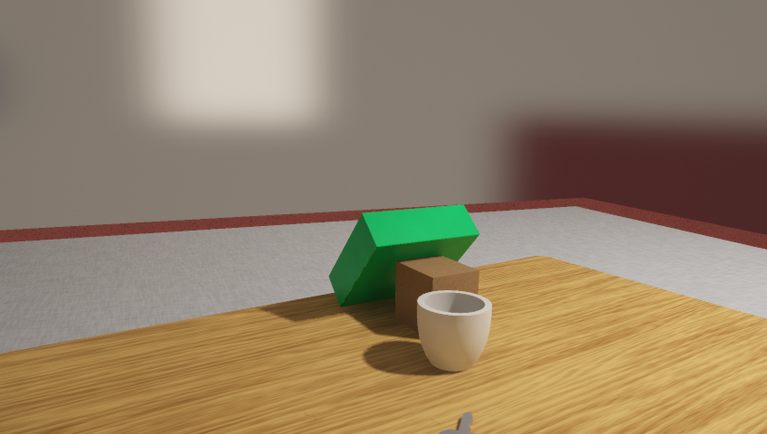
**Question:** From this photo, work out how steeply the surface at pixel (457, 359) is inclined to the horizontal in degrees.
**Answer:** 69

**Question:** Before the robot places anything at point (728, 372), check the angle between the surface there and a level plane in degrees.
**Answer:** 0

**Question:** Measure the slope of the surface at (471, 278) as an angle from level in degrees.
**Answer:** 90

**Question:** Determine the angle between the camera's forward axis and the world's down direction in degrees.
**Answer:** 79

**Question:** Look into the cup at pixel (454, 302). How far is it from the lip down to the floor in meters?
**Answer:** 0.040

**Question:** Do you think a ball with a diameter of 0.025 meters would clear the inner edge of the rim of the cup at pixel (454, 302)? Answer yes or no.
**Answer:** Yes

